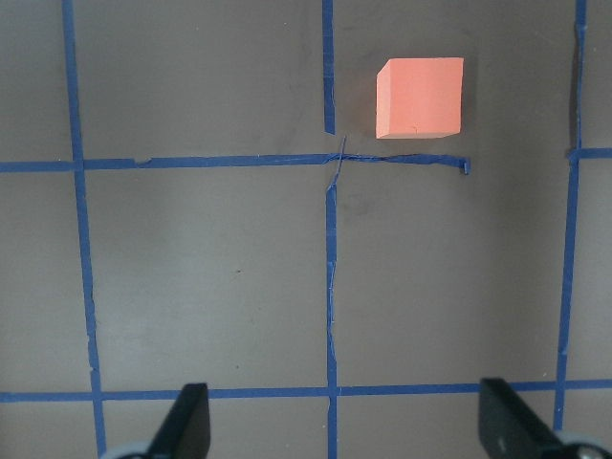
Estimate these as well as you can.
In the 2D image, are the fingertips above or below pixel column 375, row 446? above
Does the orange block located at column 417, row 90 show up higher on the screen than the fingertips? yes
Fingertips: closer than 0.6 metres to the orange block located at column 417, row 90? yes
